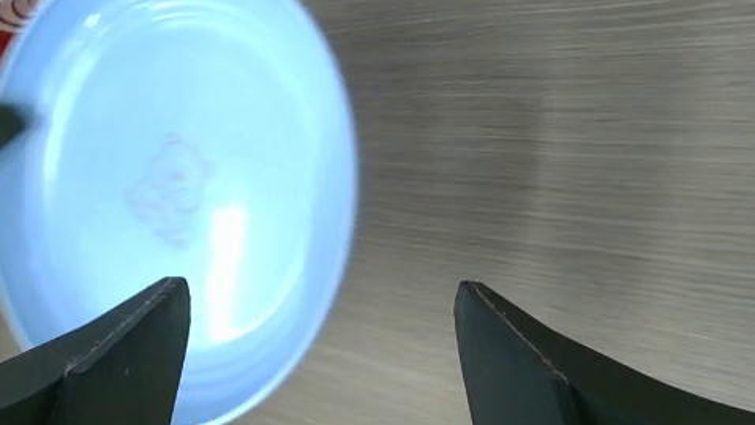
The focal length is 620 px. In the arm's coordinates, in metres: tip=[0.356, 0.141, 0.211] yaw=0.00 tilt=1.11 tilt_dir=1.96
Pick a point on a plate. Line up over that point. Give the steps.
Plate: pixel (171, 174)
Going straight down, the gripper lands at: (565, 284)
Error right in the image: about -0.121 m
Error up in the image: about 0.046 m
Image right, in the arm's axes = (cos(yaw), sin(yaw)) = (cos(0.00), sin(0.00)) = (1.000, 0.000)
Image up, in the arm's axes = (-sin(yaw), cos(yaw)) = (0.000, 1.000)
Move = error right * image right + error up * image up = -0.121 * (1.000, 0.000) + 0.046 * (0.000, 1.000) = (-0.121, 0.046) m
New position = tip + move = (0.356, 0.141) + (-0.121, 0.046) = (0.235, 0.187) m
Distance to move = sqrt((-0.121)^2 + 0.046^2) = 0.129 m
Lined up before moving (within 0.02 m)? 0.129 >= 0.02, so no
